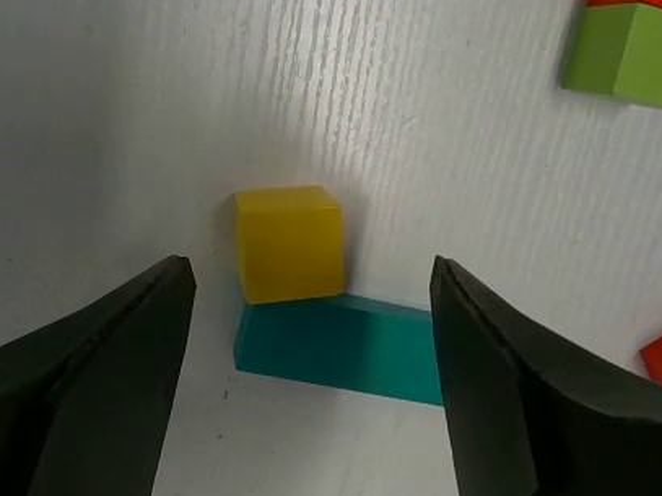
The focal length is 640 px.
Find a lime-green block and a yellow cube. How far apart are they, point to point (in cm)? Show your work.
Lime-green block: at (638, 54), depth: about 16.9 cm
Yellow cube: at (291, 226), depth: about 16.1 cm
Offset across the image: about 10.2 cm
Depth offset = 16.9 - 16.1 = 0.8 cm
Straight-line distance = sqrt(offset across the image^2 + depth offset^2) = sqrt(10.2^2 + 0.8^2) = 10.2 cm
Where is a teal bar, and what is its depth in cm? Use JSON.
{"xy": [357, 343], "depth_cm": 18.1}
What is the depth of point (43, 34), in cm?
15.9
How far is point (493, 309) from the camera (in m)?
0.112
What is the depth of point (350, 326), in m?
0.180
